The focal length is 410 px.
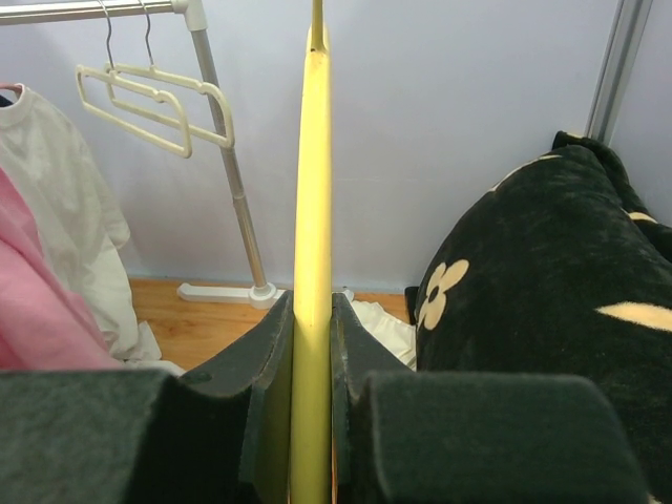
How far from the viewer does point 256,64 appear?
699 millimetres

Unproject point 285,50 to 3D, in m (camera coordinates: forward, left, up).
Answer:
(0.680, 0.080, 0.332)

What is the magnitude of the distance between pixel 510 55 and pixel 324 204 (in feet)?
2.075

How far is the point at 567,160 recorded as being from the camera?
1.895 feet

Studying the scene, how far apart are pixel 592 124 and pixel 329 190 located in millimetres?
672

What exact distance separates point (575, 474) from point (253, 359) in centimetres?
6.6

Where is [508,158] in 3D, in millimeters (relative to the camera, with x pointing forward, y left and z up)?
(702, -304, 158)

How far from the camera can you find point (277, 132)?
2.476 ft

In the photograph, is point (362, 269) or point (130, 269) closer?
point (362, 269)

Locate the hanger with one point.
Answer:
(313, 158)

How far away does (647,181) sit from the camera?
531 mm

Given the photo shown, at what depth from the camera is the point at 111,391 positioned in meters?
0.033

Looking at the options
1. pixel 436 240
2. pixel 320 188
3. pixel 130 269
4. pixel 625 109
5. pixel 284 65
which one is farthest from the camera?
pixel 130 269

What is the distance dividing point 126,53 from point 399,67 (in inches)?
19.23

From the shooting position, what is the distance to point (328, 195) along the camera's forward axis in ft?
0.436

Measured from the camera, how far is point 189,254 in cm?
94.4

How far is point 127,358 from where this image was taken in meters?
0.701

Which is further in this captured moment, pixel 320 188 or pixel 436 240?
pixel 436 240
